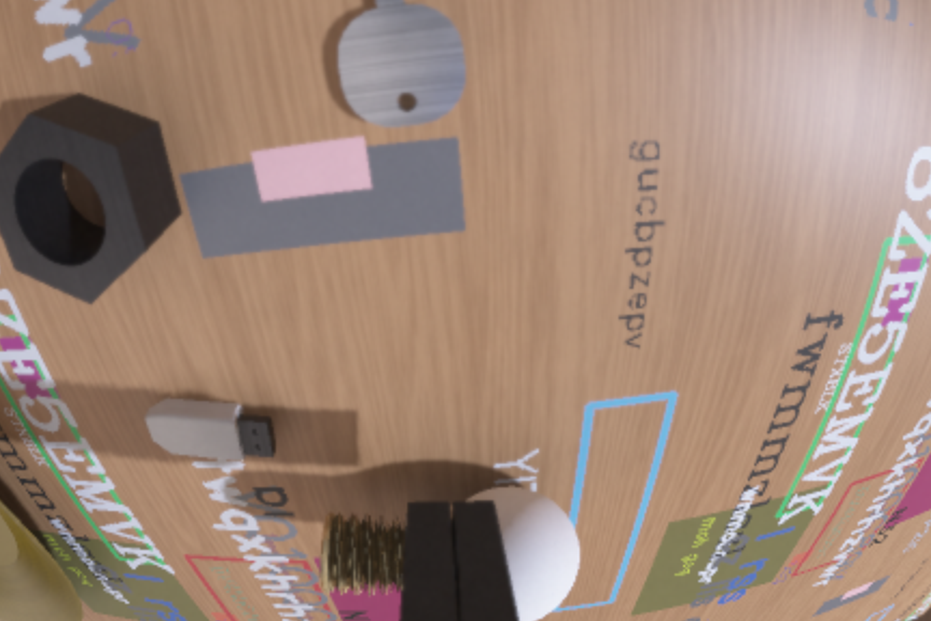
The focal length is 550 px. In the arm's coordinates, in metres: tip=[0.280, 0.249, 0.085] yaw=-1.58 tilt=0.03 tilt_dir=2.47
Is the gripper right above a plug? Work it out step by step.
Plug: pixel (210, 430)
Going straight down, the gripper lands at: (445, 439)
Gap right in the image ≈ -0.065 m
Gap up in the image ≈ 0.009 m
Image right, in the arm's axes = (cos(yaw), sin(yaw)) = (cos(-1.58), sin(-1.58)) = (-0.009, -1.000)
Image up, in the arm's axes = (-sin(yaw), cos(yaw)) = (1.000, -0.009)
Move = gap right × image right + gap up × image up = -0.065 × (-0.009, -1.000) + 0.009 × (1.000, -0.009) = (0.010, 0.065) m
Target = tip + move = (0.280, 0.249) + (0.010, 0.065) = (0.290, 0.314) m
Length of the move = √(0.010² + 0.065²) = 0.066 m
Lined up (within 0.02 m)? 0.066 ≥ 0.02, so no
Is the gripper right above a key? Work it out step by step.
Key: pixel (397, 35)
Going straight down, the gripper lands at: (445, 439)
Gap right in the image ≈ -0.012 m
Gap up in the image ≈ 0.107 m
Image right, in the arm's axes = (cos(yaw), sin(yaw)) = (cos(-1.58), sin(-1.58)) = (-0.009, -1.000)
Image up, in the arm's axes = (-sin(yaw), cos(yaw)) = (1.000, -0.009)
Move = gap right × image right + gap up × image up = -0.012 × (-0.009, -1.000) + 0.107 × (1.000, -0.009) = (0.107, 0.011) m
Target = tip + move = (0.280, 0.249) + (0.107, 0.011) = (0.387, 0.260) m
Length of the move = √(0.107² + 0.011²) = 0.108 m
Lined up (within 0.02 m)? 0.108 ≥ 0.02, so no
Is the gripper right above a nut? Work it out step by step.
Nut: pixel (48, 210)
Going straight down, the gripper lands at: (445, 439)
Gap right in the image ≈ -0.095 m
Gap up in the image ≈ 0.076 m
Image right, in the arm's axes = (cos(yaw), sin(yaw)) = (cos(-1.58), sin(-1.58)) = (-0.009, -1.000)
Image up, in the arm's axes = (-sin(yaw), cos(yaw)) = (1.000, -0.009)
Move = gap right × image right + gap up × image up = -0.095 × (-0.009, -1.000) + 0.076 × (1.000, -0.009) = (0.077, 0.094) m
Target = tip + move = (0.280, 0.249) + (0.077, 0.094) = (0.357, 0.343) m
Length of the move = √(0.077² + 0.094²) = 0.122 m
Lined up (within 0.02 m)? 0.122 ≥ 0.02, so no
